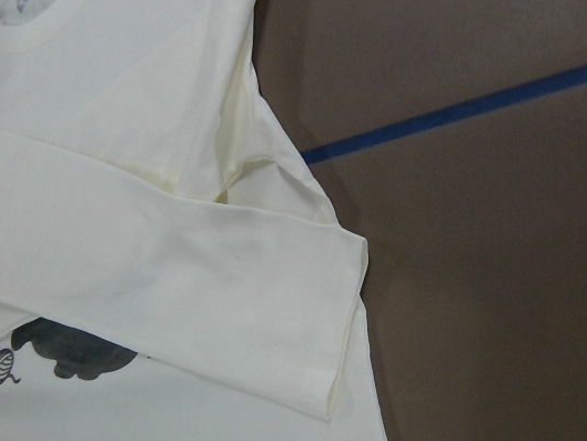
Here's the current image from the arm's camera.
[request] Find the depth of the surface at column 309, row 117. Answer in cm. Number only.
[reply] 34.3
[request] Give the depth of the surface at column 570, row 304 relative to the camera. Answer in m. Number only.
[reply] 0.271
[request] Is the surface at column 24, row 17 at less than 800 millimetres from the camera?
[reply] Yes
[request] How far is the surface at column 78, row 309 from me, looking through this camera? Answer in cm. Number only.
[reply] 41.1
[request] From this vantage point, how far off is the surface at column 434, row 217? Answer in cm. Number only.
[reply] 30.4
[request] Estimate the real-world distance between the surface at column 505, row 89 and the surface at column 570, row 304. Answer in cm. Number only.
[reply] 12.4
